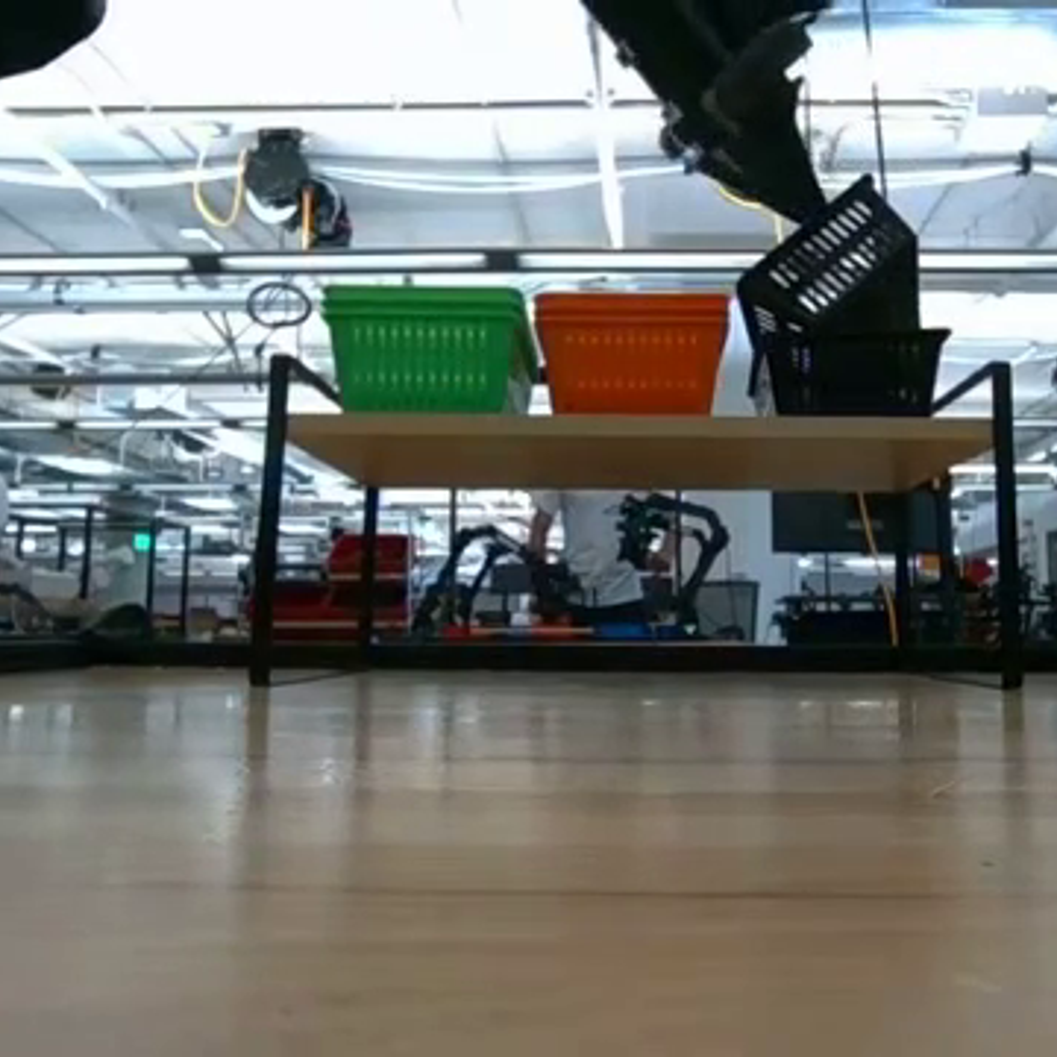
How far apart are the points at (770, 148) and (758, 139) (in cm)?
0.8
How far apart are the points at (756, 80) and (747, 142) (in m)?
0.07
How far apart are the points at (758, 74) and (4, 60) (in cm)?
35.5
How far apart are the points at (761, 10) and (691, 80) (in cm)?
5.3
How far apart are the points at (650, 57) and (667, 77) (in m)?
0.01
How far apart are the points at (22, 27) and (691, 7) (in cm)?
32.4
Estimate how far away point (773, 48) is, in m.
0.46
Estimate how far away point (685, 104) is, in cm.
53.0
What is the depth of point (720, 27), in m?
0.52
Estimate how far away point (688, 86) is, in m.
0.53
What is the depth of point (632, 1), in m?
0.51
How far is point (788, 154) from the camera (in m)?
0.54
